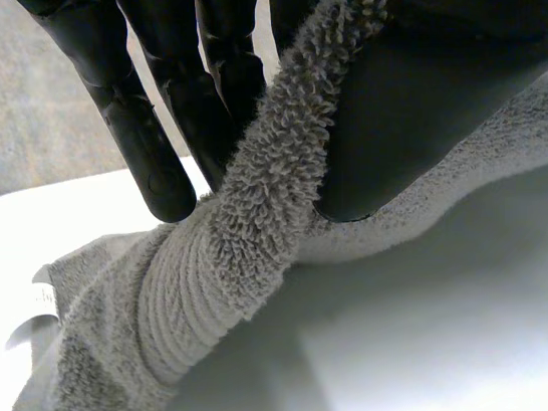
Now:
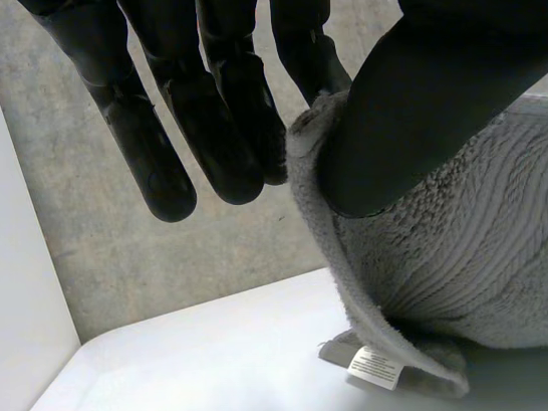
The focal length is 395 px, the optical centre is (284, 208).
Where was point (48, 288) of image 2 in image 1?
out of view
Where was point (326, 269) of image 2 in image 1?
hidden
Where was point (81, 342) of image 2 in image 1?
out of view
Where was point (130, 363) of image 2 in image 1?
[22, 216]
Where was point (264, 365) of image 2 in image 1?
[139, 218]
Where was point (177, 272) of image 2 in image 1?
[78, 141]
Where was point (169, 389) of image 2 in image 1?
[50, 234]
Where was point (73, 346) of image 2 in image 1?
out of view
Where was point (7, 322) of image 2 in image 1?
out of view
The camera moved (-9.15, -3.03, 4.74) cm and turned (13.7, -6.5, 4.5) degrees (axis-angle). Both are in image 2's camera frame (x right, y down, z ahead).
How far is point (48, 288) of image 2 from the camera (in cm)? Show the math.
Same point in image 1: out of view, so can't triangulate
Depth: about 56.9 cm
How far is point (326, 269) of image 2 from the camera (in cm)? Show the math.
Same point in image 1: hidden, so can't triangulate
Depth: about 65.9 cm
